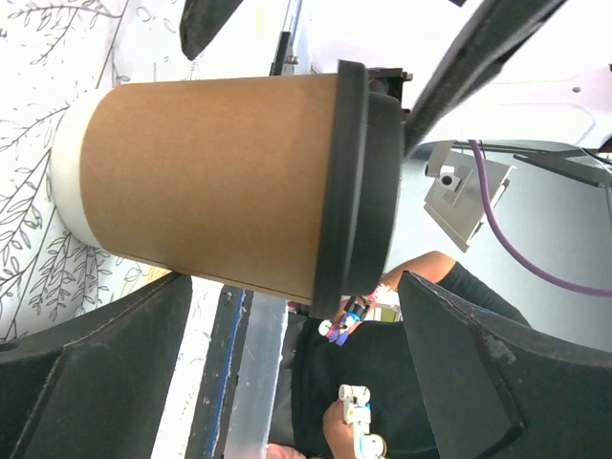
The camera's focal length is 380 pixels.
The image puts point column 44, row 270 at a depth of 120 mm.
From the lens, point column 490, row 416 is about 79 mm away.
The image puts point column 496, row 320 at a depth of 93 mm.
